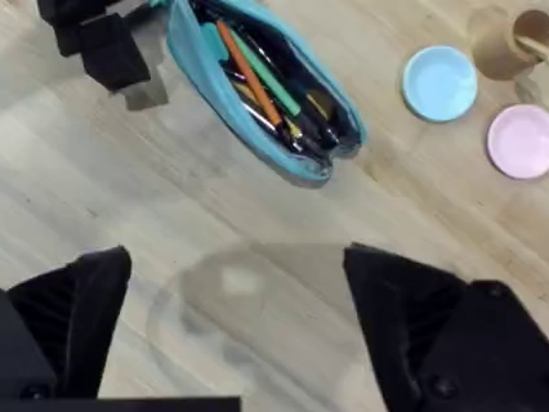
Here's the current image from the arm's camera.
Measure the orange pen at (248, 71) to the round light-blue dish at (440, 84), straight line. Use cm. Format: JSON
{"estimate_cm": 20.9}
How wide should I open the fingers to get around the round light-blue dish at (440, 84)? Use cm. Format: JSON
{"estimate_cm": 8.3}
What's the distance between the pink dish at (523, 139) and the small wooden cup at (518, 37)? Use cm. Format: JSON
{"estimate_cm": 10.5}
